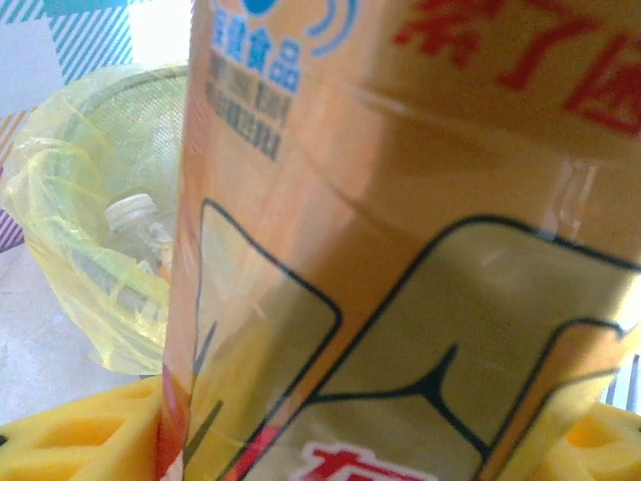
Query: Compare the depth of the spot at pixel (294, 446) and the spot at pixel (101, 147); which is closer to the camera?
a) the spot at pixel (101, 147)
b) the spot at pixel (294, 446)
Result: b
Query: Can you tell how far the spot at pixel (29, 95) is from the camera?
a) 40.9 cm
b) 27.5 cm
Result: a
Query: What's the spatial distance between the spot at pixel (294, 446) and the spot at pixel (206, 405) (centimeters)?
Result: 1.6 cm
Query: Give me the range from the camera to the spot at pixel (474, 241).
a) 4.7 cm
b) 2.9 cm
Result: a
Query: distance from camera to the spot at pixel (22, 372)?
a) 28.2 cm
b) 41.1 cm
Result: b
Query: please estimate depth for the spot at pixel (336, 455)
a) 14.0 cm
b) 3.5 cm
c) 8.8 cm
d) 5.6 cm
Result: d
